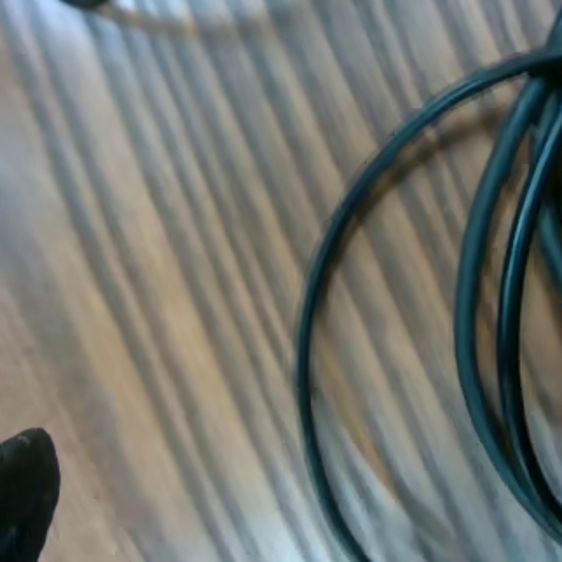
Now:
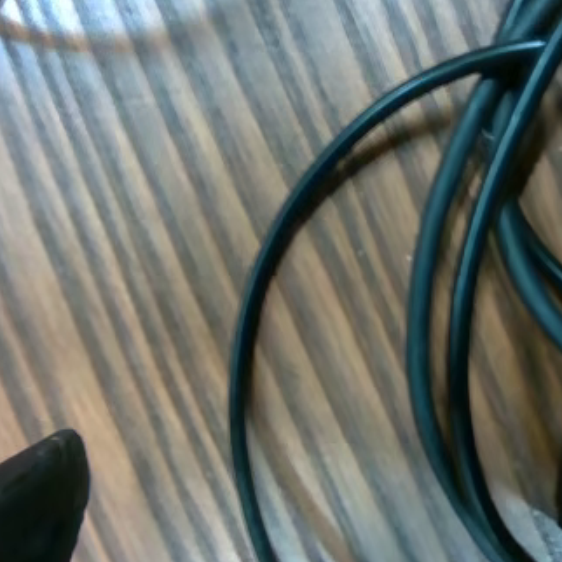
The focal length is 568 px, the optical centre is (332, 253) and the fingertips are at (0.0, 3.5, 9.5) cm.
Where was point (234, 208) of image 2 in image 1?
[327, 167]
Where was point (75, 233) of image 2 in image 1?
[181, 190]
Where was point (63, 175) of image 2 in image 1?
[170, 138]
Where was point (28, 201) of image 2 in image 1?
[138, 162]
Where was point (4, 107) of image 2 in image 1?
[116, 78]
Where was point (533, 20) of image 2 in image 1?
out of view
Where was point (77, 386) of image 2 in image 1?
[184, 329]
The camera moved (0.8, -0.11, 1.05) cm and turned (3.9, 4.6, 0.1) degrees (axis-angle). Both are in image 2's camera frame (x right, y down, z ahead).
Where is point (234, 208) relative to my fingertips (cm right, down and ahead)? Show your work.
In image 1: (327, 167)
Lens distortion: small
Without the rotation = (327, 167) rotated by (-3.9, -4.6, -0.1) degrees = (281, 206)
Parallax in x = 281 − 234 = 47 px
Pixels from centre = 281 − 332 = -51 px
Depth = (focal length × move right − pixels from centre × move ahead) ÷ parallax = (568 × 0.8 − (-51) × 1.05) ÷ 47 = (454.4 − (-53.55)) ÷ 47 = 507.95 ÷ 47 = 10.8 cm
Right of the camera = (x − centre x) × depth ÷ focal length = (234 − 332) × 10.8 ÷ 568 = -1.9 cm
Down from the camera = (y − centre y) × depth ÷ focal length = (208 − 253) × 10.8 ÷ 568 = -0.9 cm
From the fingertips = (right, down, depth) − fingertips = (-1.9, -0.9, 10.8) − (0.0, 3.5, 9.5) = (-1.9, -4.4, 1.3) cm
Between the fingers? no
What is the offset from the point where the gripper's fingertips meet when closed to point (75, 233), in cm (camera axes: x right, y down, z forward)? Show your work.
In image 1: (181, 190)
Lens distortion: small
Without the rotation = (181, 190) rotated by (-3.9, -4.6, -0.1) degrees = (132, 228)
Parallax in x = 132 − 75 = 57 px
Pixels from centre = 132 − 332 = -200 px
Depth = (focal length × move right − pixels from centre × move ahead) ÷ parallax = (568 × 0.8 − (-200) × 1.05) ÷ 57 = (454.4 − (-210)) ÷ 57 = 664.4 ÷ 57 = 11.7 cm
Right of the camera = (x − centre x) × depth ÷ focal length = (75 − 332) × 11.7 ÷ 568 = -5.3 cm
Down from the camera = (y − centre y) × depth ÷ focal length = (233 − 253) × 11.7 ÷ 568 = -0.4 cm
From the fingertips = (right, down, depth) − fingertips = (-5.3, -0.4, 11.7) − (0.0, 3.5, 9.5) = (-5.3, -3.9, 2.2) cm
Between the fingers? no
